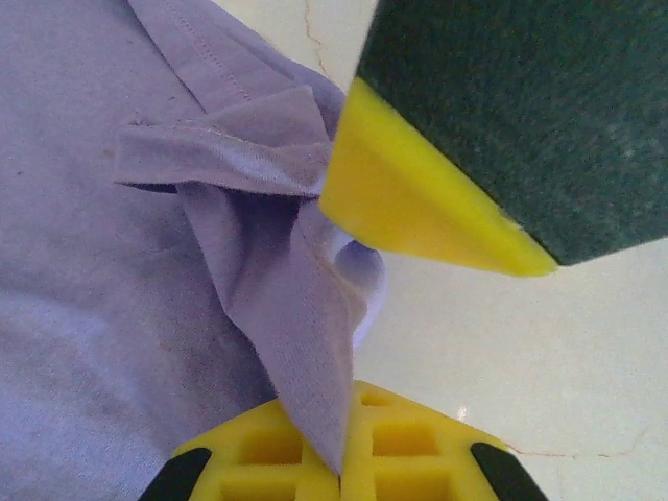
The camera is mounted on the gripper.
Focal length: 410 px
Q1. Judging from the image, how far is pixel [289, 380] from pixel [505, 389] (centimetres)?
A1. about 11.6 centimetres

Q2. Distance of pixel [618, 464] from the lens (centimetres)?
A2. about 15.4 centimetres

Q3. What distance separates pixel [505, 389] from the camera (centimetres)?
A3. about 15.8 centimetres

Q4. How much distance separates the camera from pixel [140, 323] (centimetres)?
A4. about 13.2 centimetres

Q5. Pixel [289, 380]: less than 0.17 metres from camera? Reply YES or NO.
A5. YES

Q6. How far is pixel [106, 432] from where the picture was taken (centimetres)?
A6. about 11.4 centimetres

